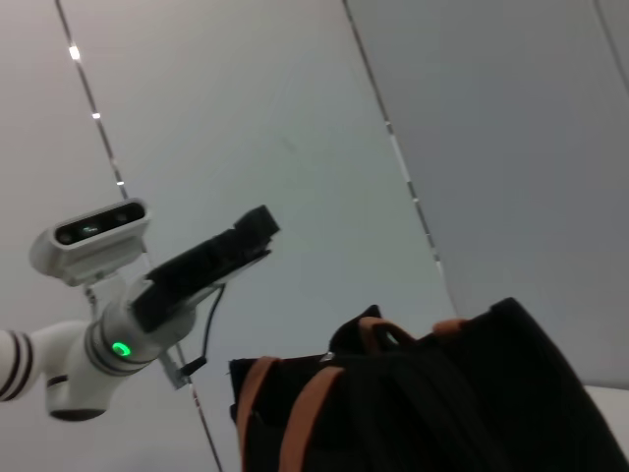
Input: Distance of the spot at (562, 86) from camera < 200 centimeters?
Output: Yes
Input: What's the z-distance of the spot at (327, 330) from the camera? (in cm)
Output: 84.7 centimeters
Input: Next: the spot at (294, 212) or the spot at (31, 304), which is closer to the camera?
Output: The spot at (31, 304)
Input: What's the distance to the spot at (407, 61) from the camera position? (in cm)
Output: 82.2 centimeters
